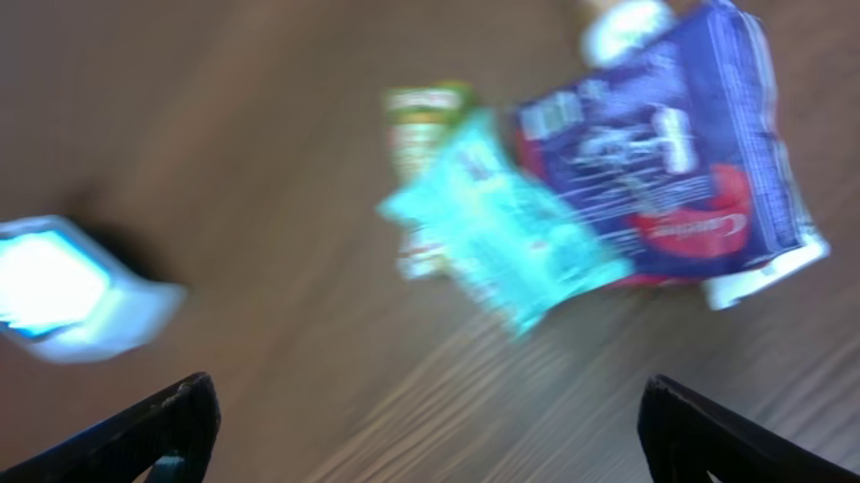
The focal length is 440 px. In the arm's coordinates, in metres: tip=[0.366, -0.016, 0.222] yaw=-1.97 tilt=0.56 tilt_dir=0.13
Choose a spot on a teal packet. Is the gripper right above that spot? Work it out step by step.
Teal packet: pixel (530, 256)
Going straight down, the gripper lands at: (516, 311)
Offset right in the image ≈ 0.009 m
Offset up in the image ≈ 0.032 m
Image right, in the arm's axes = (cos(yaw), sin(yaw)) = (cos(-1.97), sin(-1.97)) = (-0.389, -0.921)
Image up, in the arm's axes = (-sin(yaw), cos(yaw)) = (0.921, -0.389)
Move = offset right · image right + offset up · image up = 0.009 · (-0.389, -0.921) + 0.032 · (0.921, -0.389) = (0.026, -0.021) m
New position = tip + move = (0.366, -0.016) + (0.026, -0.021) = (0.392, -0.037) m
Length of the move = √(0.026² + (-0.021)²) = 0.033 m
Lined up (within 0.02 m)? 0.033 ≥ 0.02, so no
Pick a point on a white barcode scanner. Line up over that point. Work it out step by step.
White barcode scanner: pixel (85, 310)
Going straight down, the gripper lands at: (516, 311)
Offset right in the image ≈ -0.385 m
Offset up in the image ≈ -0.016 m
Image right, in the arm's axes = (cos(yaw), sin(yaw)) = (cos(-1.97), sin(-1.97)) = (-0.389, -0.921)
Image up, in the arm's axes = (-sin(yaw), cos(yaw)) = (0.921, -0.389)
Move = offset right · image right + offset up · image up = -0.385 · (-0.389, -0.921) + (-0.016) · (0.921, -0.389) = (0.135, 0.361) m
New position = tip + move = (0.366, -0.016) + (0.135, 0.361) = (0.501, 0.345) m
Length of the move = √(0.135² + 0.361²) = 0.385 m
Lined up before the move (within 0.02 m)? 0.385 ≥ 0.02, so no
